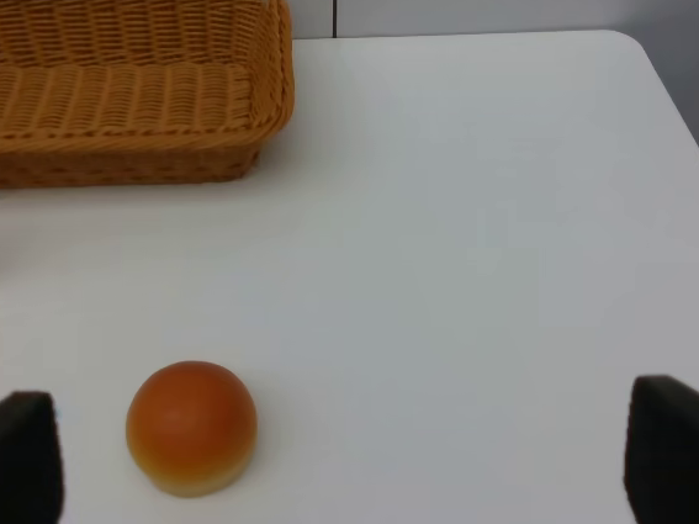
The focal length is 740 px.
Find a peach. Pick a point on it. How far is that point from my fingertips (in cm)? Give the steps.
Where the fingertips would meet: pixel (346, 424), depth ≈ 12.0 cm
Peach: pixel (191, 425), depth ≈ 36.5 cm
Forward = object depth - fingertip depth = 36.5 - 12.0 = 24.5 cm
Right of the fingertips ≈ -6.6 cm
Down from the fingertips ≈ 6.4 cm
Straight-line distance = sqrt(forward^2 + right^2 + down^2) = sqrt(24.5^2 + (-6.6)^2 + 6.4^2) = 26.2 cm
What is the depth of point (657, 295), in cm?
46.6
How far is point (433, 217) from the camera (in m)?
0.518
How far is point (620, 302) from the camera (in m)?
0.463
